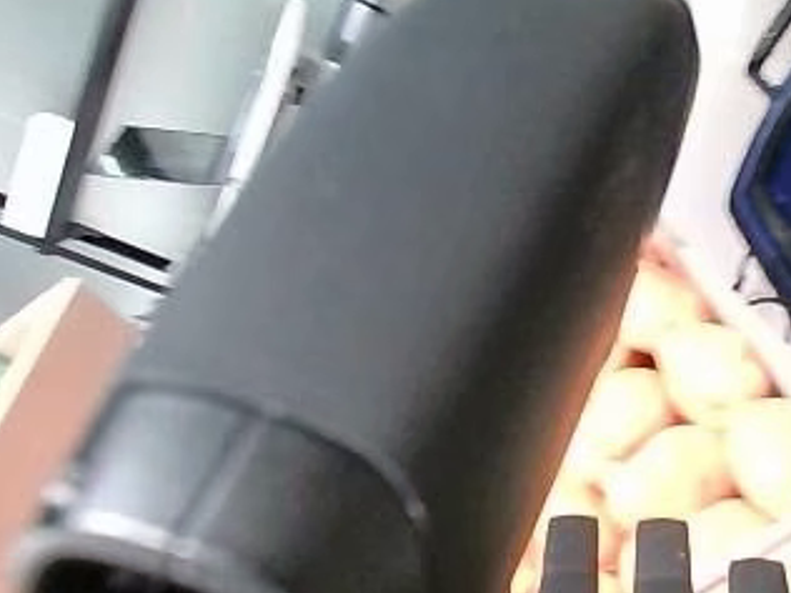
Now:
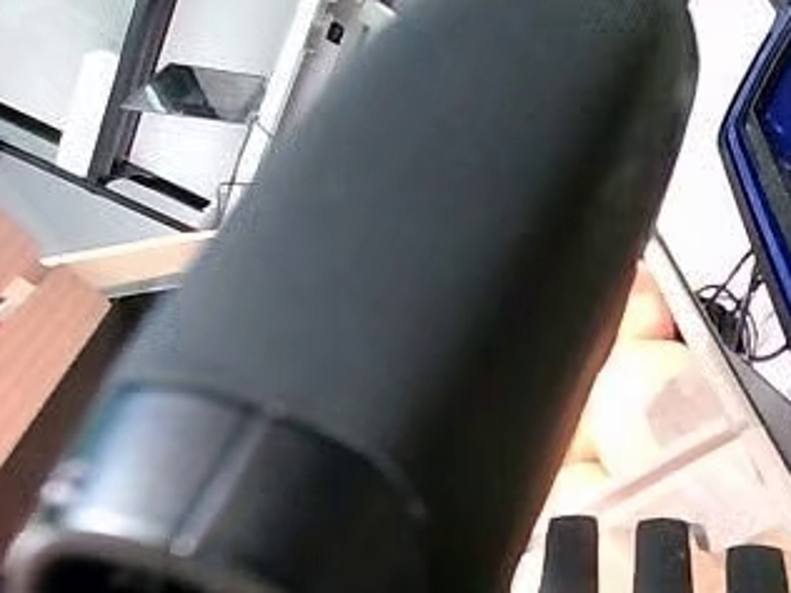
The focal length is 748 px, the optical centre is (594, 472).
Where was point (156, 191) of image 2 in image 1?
[111, 251]
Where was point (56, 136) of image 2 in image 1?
[1, 200]
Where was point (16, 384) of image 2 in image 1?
hidden
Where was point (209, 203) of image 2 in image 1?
[171, 263]
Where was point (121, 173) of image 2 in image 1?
[71, 234]
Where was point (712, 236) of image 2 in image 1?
hidden
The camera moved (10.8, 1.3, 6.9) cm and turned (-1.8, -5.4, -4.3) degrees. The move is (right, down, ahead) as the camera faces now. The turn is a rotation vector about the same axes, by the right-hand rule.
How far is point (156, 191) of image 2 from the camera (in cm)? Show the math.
Same point in image 1: (111, 251)
Lens distortion: too large to triangulate
Estimated depth ≈ 186.5 cm
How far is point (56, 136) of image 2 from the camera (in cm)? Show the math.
Same point in image 1: (1, 200)
Lens distortion: too large to triangulate
Estimated depth ≈ 176.9 cm
